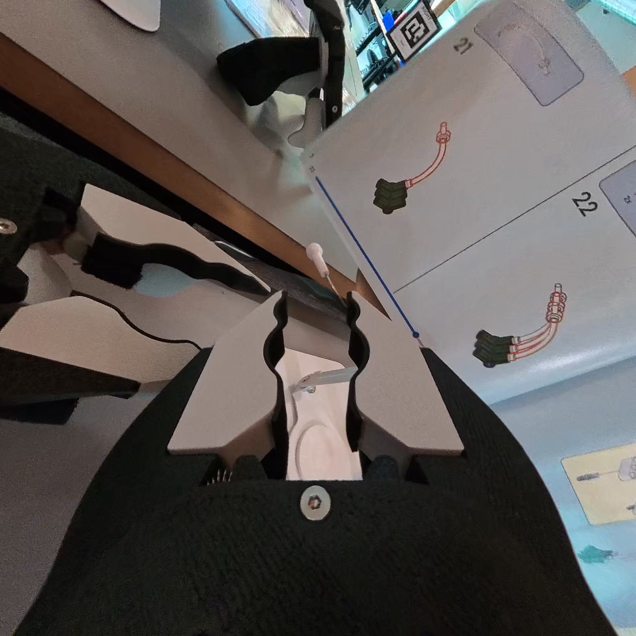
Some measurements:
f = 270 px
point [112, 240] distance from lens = 11.3 centimeters
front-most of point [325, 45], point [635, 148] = point [635, 148]
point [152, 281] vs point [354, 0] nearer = point [152, 281]
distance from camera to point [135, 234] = 12.0 centimeters
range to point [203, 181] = 21.0 centimeters
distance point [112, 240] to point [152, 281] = 4.6 centimeters
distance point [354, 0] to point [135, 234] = 584.6 centimeters
